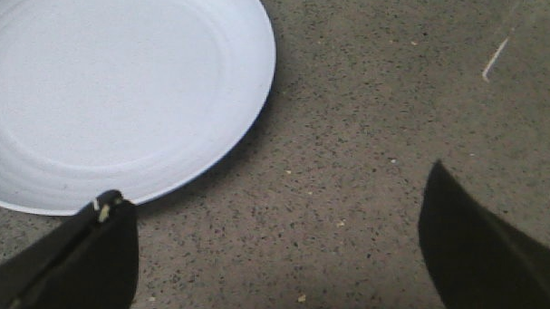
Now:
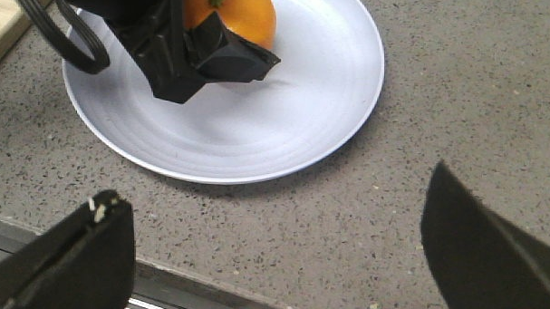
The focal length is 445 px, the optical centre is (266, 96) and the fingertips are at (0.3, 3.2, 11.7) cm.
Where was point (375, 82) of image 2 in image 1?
[269, 63]
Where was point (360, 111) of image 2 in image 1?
[258, 96]
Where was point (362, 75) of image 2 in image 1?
[256, 57]
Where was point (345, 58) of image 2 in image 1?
[237, 42]
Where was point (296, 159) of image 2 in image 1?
[200, 161]
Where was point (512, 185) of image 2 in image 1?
[422, 139]
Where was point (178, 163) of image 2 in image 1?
[67, 196]
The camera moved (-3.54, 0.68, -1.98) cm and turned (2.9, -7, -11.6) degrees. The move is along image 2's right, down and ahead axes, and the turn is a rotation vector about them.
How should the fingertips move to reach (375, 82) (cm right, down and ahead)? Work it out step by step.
Match in image 1: (269, 63)
Lens distortion: small
With the camera's turn undone = (269, 63) rotated by (-2.9, 7, 11.6) degrees = (328, 92)
Shift in x = 328 - 375 = -47 px
Pixels from centre = 328 - 266 = 62 px
Depth = (focal length × move right - pixels from centre × move ahead) / shift = (445 × (-3.54) - 62 × (-1.98)) / (-47) = (-1575.3 - (-122.76)) / (-47) = -1452.54 / (-47) = 30.9 cm
Right of the camera = (x - centre x) × depth / focal length = (375 - 266) × 30.9 / 445 = 7.6 cm
Down from the camera = (y - centre y) × depth / focal length = (82 - 96) × 30.9 / 445 = -1.0 cm
Offset = (right, down, depth) - fingertips = (7.6, -1.0, 30.9) - (0.3, 3.2, 11.7) = (7.3, -4.2, 19.2) cm
Between the fingers? no
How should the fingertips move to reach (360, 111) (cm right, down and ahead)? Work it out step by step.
Match in image 1: (258, 96)
Lens distortion: small
With the camera's turn undone = (258, 96) rotated by (-2.9, 7, 11.6) degrees = (310, 122)
Shift in x = 310 - 360 = -50 px
Pixels from centre = 310 - 266 = 44 px
Depth = (focal length × move right - pixels from centre × move ahead) / shift = (445 × (-3.54) - 44 × (-1.98)) / (-50) = (-1575.3 - (-87.12)) / (-50) = -1488.18 / (-50) = 29.8 cm
Right of the camera = (x - centre x) × depth / focal length = (360 - 266) × 29.8 / 445 = 6.3 cm
Down from the camera = (y - centre y) × depth / focal length = (111 - 96) × 29.8 / 445 = 1.0 cm
Offset = (right, down, depth) - fingertips = (6.3, 1.0, 29.8) - (0.3, 3.2, 11.7) = (6.0, -2.2, 18.1) cm
Between the fingers? no
